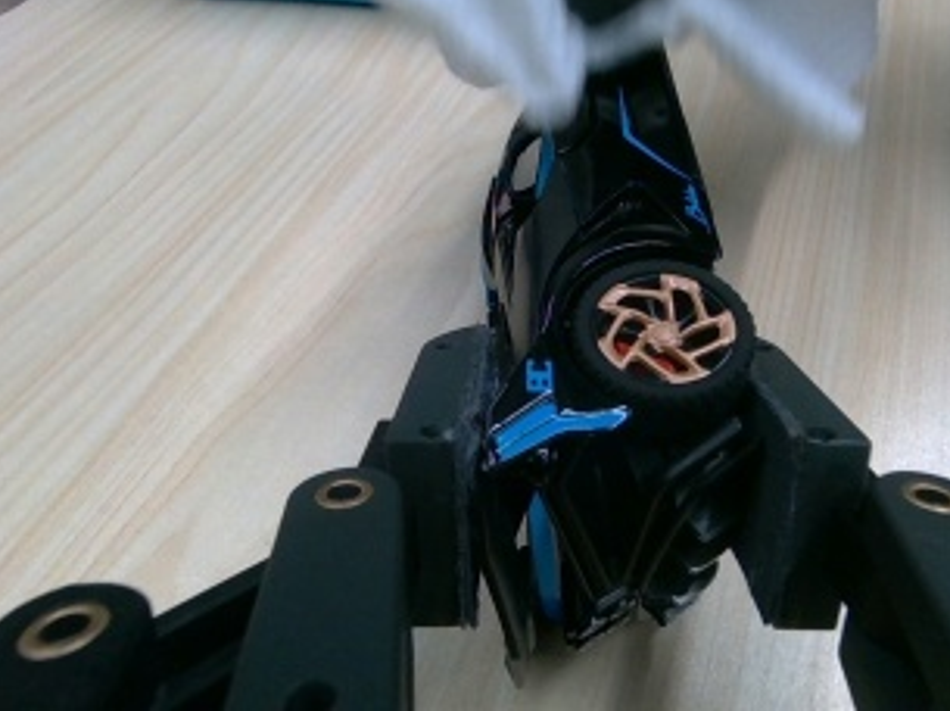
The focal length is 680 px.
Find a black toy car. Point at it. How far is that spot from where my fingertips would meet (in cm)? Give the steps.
Where the fingertips would meet: at (593, 382), depth ≈ 11.4 cm
Black toy car: at (624, 328), depth ≈ 7.2 cm
Forward = object depth - fingertip depth = 7.2 - 11.4 = -4.2 cm
Right of the fingertips ≈ 0.0 cm
Down from the fingertips ≈ -0.8 cm
Straight-line distance = √(forward² + right² + down²) = √((-4.2)² + 0.0² + (-0.8)²) = 4.3 cm
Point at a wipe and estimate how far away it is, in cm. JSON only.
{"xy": [786, 17], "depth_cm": 12.7}
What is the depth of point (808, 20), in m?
0.128
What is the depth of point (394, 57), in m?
0.249
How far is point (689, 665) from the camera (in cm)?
11.7
